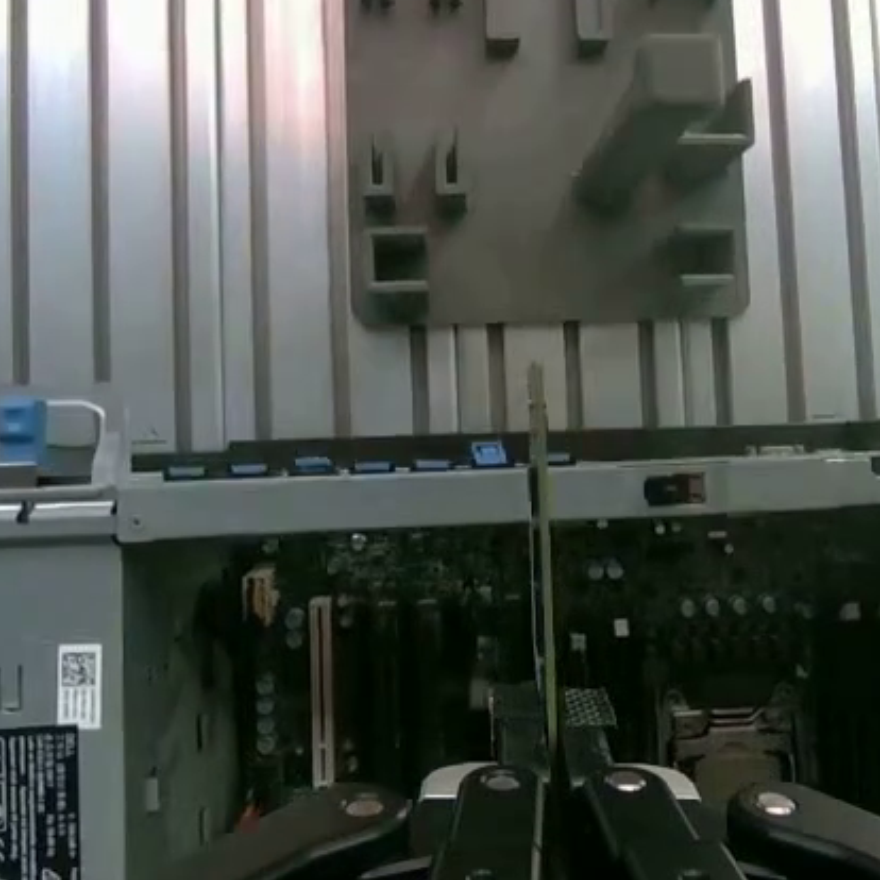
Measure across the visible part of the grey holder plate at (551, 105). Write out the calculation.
Physical size ≈ 20.2 cm
Opposite edges: (348, 117), (752, 106)
Size in pixels = √((752 − 348)² + (117 − 106)²) = 404 px
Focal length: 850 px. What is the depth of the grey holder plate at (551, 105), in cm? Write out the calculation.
Depth = focal length × physical size / size in pixels = 850 × 20.2 / 404 = 42.5 cm
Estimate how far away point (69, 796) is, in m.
0.252
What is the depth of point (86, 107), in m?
0.428
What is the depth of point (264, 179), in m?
0.433
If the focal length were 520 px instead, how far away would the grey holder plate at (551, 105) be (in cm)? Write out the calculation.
Depth = focal length × physical size / size in pixels = 520 × 20.2 / 404 = 26.0 cm
